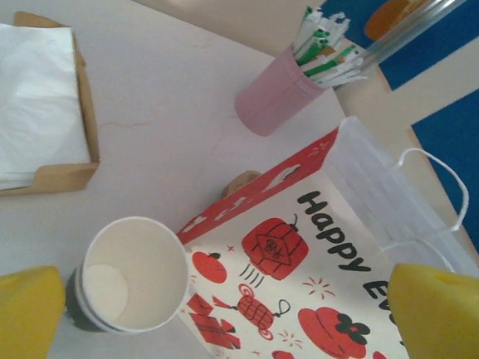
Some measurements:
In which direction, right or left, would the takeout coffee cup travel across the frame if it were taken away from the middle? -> left
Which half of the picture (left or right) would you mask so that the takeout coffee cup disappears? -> left
